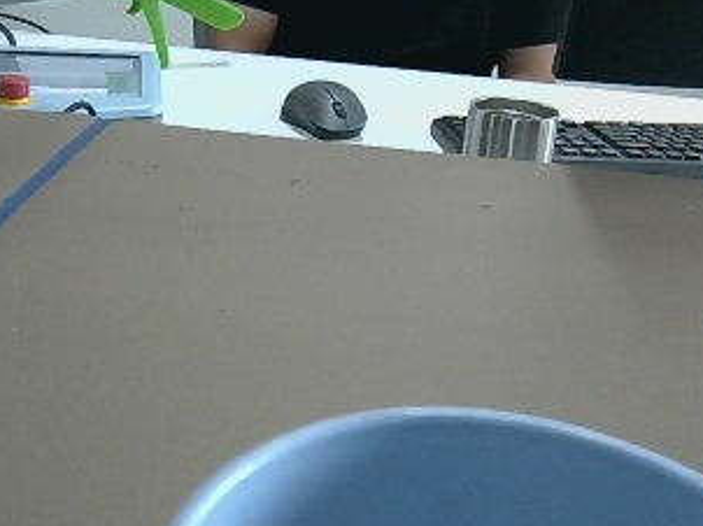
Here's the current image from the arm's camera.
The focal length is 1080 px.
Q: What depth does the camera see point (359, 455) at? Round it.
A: It's about 14 centimeters away.
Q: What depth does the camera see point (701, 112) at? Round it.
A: It's about 121 centimeters away.
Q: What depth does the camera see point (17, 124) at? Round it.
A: It's about 63 centimeters away.
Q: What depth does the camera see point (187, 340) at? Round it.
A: It's about 40 centimeters away.
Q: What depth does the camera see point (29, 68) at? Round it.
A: It's about 105 centimeters away.
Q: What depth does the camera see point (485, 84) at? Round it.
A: It's about 127 centimeters away.
